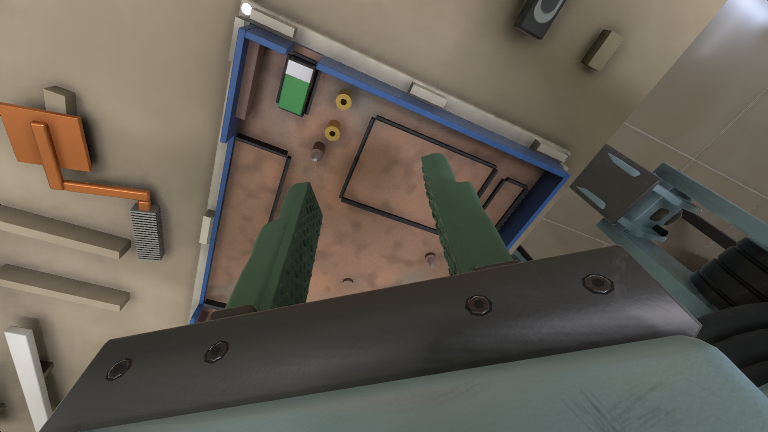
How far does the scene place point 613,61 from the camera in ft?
0.586

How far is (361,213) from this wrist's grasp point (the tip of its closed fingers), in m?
0.068

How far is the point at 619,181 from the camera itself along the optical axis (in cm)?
37.5

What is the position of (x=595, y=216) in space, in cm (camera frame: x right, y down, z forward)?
(81.0, 0.2, 125.5)

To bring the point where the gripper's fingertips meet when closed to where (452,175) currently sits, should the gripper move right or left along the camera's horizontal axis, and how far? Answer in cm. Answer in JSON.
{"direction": "right", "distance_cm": 3.3}

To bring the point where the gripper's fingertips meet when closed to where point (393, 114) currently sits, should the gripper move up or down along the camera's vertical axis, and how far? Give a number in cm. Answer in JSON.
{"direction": "up", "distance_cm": 4.3}

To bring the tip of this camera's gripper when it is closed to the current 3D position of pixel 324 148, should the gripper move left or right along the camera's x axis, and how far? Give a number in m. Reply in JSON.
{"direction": "left", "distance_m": 0.027}

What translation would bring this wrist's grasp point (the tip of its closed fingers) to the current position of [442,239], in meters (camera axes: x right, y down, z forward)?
(0.026, 0.021, -0.042)

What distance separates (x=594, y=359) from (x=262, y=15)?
0.175 meters

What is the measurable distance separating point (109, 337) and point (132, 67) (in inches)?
10.06

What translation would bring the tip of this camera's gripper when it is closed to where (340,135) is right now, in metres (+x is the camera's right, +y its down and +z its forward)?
(-0.018, -0.033, 0.035)

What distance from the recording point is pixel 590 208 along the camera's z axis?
1233 mm

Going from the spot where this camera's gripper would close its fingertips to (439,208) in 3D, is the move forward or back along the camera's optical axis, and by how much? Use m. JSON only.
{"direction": "back", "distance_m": 0.043}

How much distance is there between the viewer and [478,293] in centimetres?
6.1

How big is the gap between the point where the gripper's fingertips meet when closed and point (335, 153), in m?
0.052

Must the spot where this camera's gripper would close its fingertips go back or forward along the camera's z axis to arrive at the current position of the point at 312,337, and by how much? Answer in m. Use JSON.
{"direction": "back", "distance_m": 0.091}

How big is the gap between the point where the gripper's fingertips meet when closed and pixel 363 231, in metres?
0.079

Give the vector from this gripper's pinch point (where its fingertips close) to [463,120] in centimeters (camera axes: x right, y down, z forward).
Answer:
(5.1, -4.0, 3.1)

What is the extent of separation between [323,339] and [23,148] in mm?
233

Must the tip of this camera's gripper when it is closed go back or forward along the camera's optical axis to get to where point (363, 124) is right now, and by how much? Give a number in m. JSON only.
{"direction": "forward", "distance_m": 0.032}
